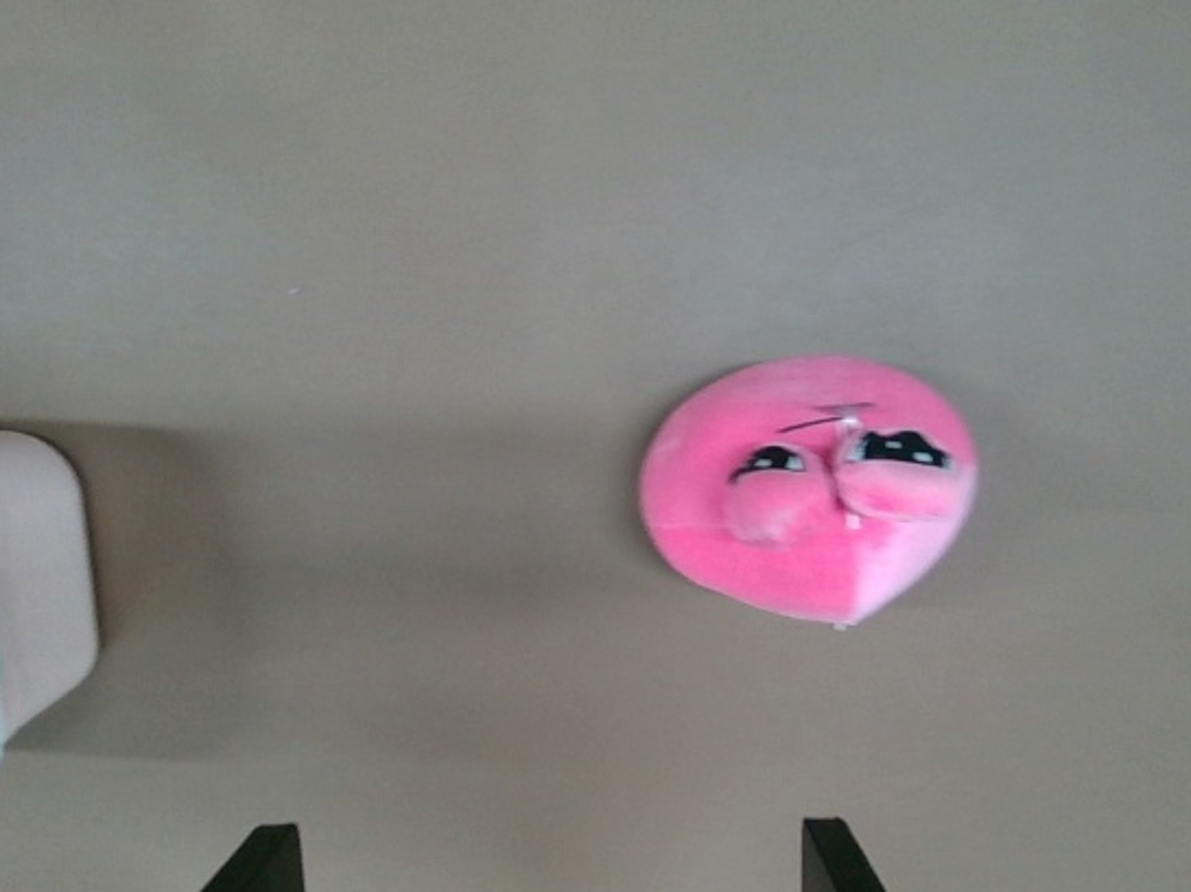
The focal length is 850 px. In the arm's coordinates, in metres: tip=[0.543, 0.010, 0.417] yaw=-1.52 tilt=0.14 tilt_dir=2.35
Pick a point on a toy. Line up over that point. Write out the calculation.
Toy: at (807, 493)
Going straight down, the gripper lands at: (648, 505)
Offset right in the image ≈ 0.077 m
Offset up in the image ≈ 0.027 m
Image right, in the arm's axes = (cos(yaw), sin(yaw)) = (cos(-1.52), sin(-1.52)) = (0.051, -0.999)
Image up, in the arm's axes = (-sin(yaw), cos(yaw)) = (0.999, 0.051)
Move = offset right · image right + offset up · image up = 0.077 · (0.051, -0.999) + 0.027 · (0.999, 0.051) = (0.031, -0.076) m
New position = tip + move = (0.543, 0.010) + (0.031, -0.076) = (0.574, -0.066) m
Length of the move = √(0.031² + (-0.076)²) = 0.082 m
Lined up before moving (within 0.02 m)? 0.082 ≥ 0.02, so no
